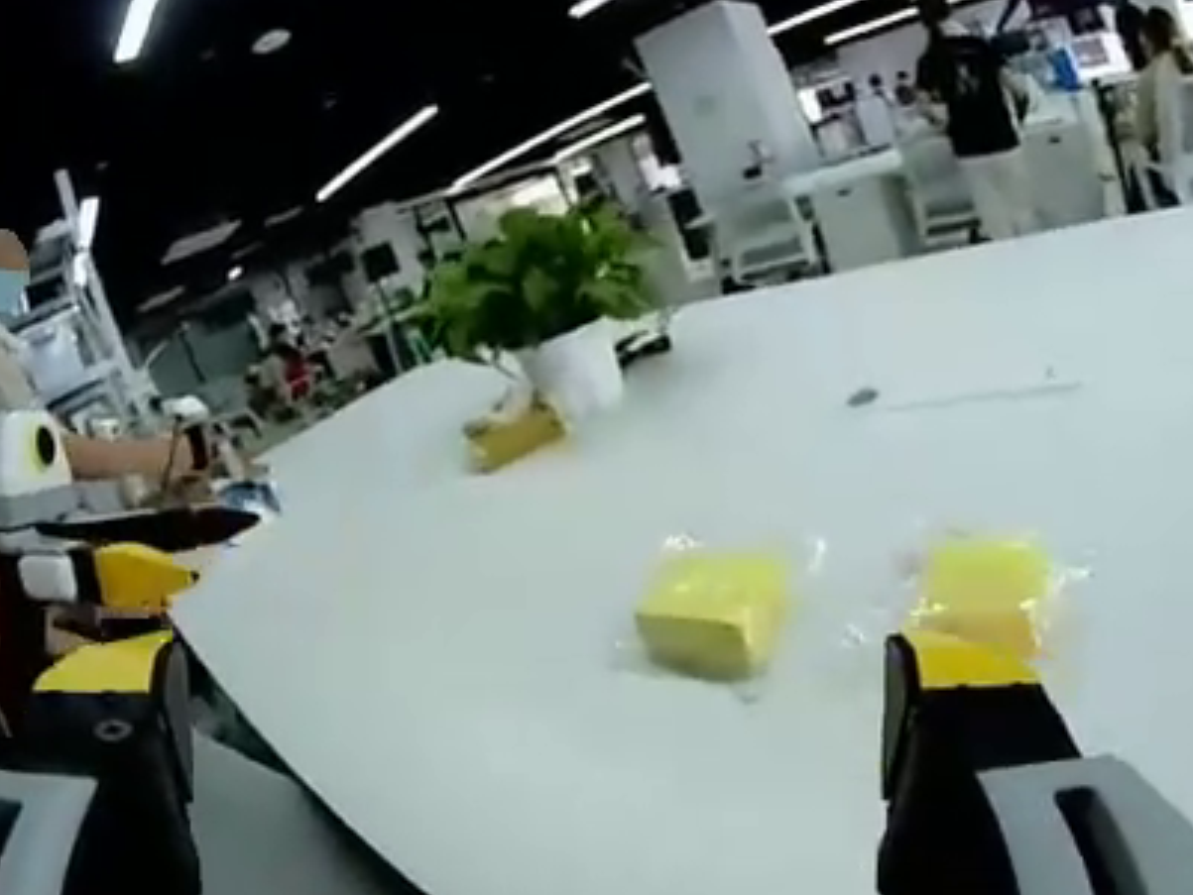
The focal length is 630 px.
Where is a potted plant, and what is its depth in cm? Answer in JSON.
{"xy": [534, 292], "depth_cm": 83.0}
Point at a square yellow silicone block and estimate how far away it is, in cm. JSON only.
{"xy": [712, 616], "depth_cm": 34.3}
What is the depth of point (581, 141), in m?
5.694
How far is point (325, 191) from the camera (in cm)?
563.8
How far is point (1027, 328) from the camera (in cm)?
55.7
